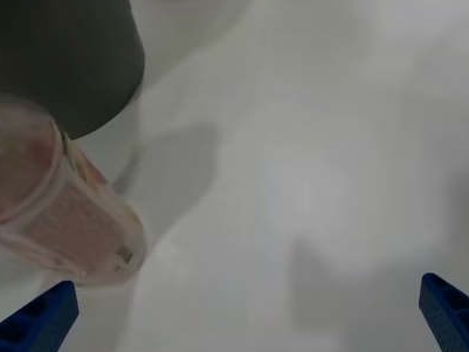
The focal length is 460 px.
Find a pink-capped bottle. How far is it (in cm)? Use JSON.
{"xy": [27, 186], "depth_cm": 20.6}
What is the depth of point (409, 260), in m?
0.325
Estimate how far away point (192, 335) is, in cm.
31.5
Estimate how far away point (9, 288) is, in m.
0.340
